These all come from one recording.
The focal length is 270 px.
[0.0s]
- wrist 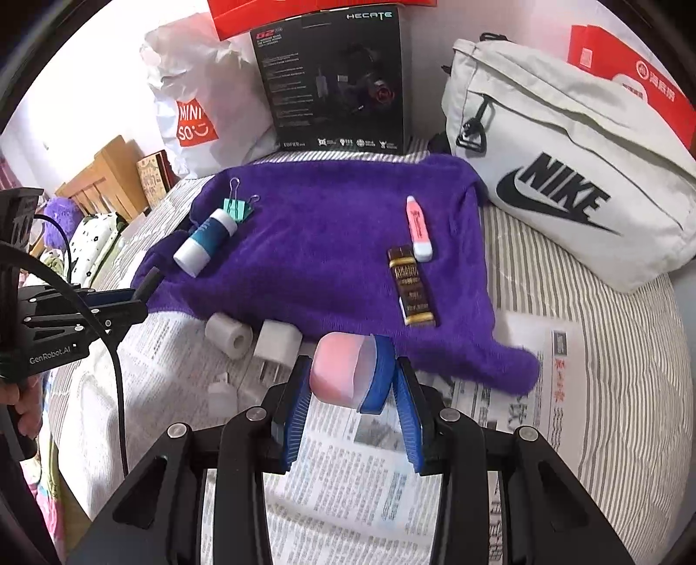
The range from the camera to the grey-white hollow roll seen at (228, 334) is 187 millimetres.
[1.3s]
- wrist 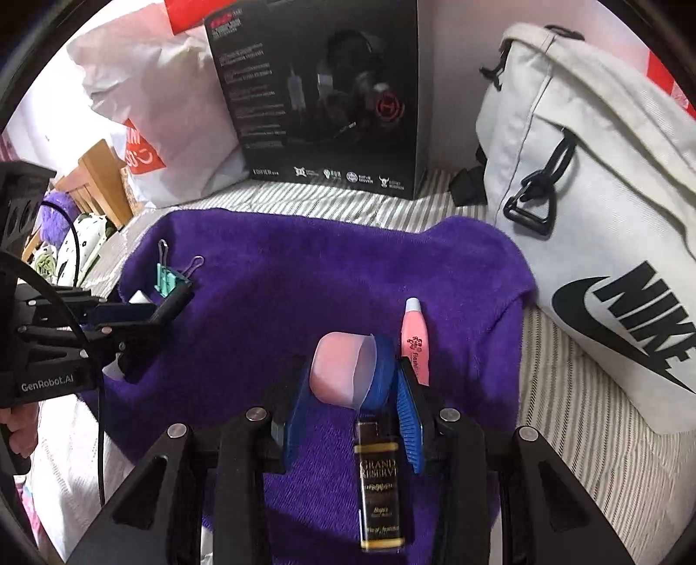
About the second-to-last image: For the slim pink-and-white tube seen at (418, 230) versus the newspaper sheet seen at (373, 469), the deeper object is the slim pink-and-white tube.
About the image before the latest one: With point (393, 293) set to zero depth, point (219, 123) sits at 82 millimetres.
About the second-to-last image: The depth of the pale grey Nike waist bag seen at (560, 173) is 175 millimetres.
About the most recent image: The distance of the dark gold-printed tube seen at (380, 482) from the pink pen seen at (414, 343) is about 81 millimetres.
